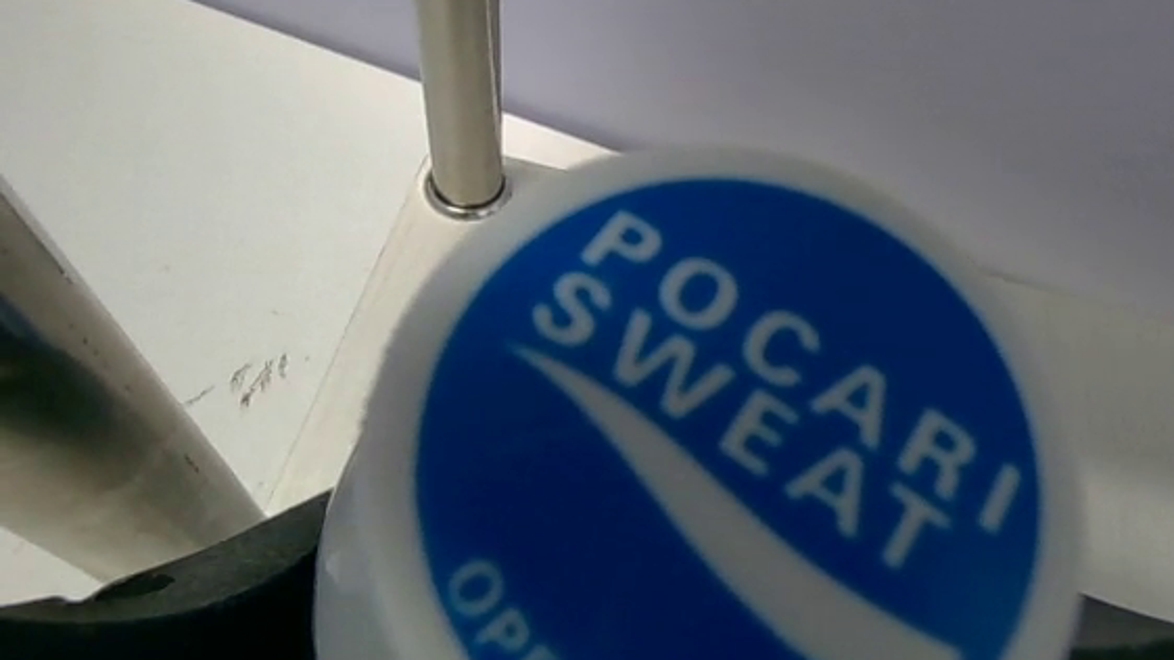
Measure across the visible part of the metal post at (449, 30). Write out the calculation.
True span ~ 2.2 cm
Opposite edges: (417, 32), (498, 28)
Span in pixels = sqrt((498 - 417)**2 + (32 - 28)**2) = 81 px
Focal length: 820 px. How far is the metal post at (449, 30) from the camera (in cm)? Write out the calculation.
Distance = focal length * true span / span in pixels = 820 * 2.2 / 81 = 22.3 cm
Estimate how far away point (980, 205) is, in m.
0.35
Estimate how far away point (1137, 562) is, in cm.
26.4
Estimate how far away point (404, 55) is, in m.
0.40
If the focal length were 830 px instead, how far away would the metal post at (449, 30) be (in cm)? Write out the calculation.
Distance = focal length * true span / span in pixels = 830 * 2.2 / 81 = 22.5 cm
